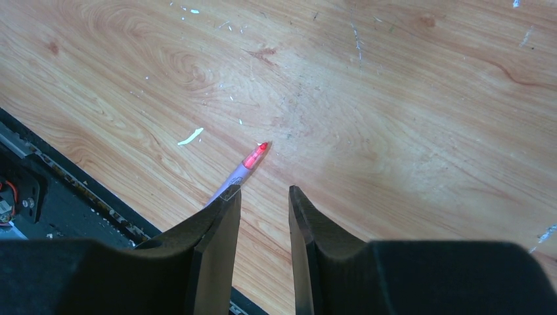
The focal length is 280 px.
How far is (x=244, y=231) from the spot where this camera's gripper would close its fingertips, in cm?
11.4

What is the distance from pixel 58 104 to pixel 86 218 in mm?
139

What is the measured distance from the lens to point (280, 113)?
219mm

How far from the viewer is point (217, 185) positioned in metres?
0.254

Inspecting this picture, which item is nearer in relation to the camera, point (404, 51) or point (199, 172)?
point (404, 51)

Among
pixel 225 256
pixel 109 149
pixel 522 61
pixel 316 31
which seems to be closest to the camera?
pixel 225 256

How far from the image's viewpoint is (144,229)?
31.3cm

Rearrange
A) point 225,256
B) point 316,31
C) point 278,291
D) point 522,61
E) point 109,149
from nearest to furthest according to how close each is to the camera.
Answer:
point 225,256 → point 522,61 → point 316,31 → point 278,291 → point 109,149

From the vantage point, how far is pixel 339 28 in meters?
0.191

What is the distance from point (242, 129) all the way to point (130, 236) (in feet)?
0.651

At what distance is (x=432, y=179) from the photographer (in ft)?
0.603

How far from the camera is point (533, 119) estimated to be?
15.8cm

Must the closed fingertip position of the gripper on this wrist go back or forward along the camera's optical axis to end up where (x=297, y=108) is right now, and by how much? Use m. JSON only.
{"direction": "forward", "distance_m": 0.063}

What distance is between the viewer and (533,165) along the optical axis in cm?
16.2

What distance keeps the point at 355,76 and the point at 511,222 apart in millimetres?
132

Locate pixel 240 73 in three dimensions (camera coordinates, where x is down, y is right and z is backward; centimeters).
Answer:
(-6.6, -2.8, -22.7)

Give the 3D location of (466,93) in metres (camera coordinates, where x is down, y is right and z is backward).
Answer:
(-0.038, 0.115, -0.169)

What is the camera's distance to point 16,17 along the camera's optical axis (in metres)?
0.331

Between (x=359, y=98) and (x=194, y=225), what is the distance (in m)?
0.146

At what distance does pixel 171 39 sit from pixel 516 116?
25.9 cm

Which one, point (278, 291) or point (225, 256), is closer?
point (225, 256)

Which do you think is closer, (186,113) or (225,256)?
(225,256)

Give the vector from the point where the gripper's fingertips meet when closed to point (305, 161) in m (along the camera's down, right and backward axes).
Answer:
(-0.015, 0.028, -0.068)

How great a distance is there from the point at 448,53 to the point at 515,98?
0.045m

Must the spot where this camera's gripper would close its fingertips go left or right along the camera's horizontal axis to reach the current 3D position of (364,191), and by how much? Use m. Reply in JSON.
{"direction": "right", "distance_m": 0.069}

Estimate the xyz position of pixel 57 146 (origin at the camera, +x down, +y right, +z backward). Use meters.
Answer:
(-0.011, -0.266, -0.341)

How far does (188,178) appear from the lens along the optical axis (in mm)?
266
